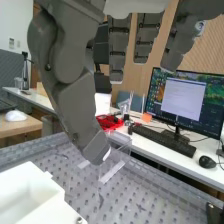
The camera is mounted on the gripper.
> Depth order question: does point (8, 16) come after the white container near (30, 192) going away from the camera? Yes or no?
yes
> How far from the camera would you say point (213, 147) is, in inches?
approximately 40.6 inches
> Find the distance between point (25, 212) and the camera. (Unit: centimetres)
approximately 23.0 centimetres
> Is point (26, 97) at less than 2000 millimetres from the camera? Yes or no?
yes
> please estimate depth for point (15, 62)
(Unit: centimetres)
approximately 328.5 centimetres
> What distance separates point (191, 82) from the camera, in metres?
approximately 1.008 metres
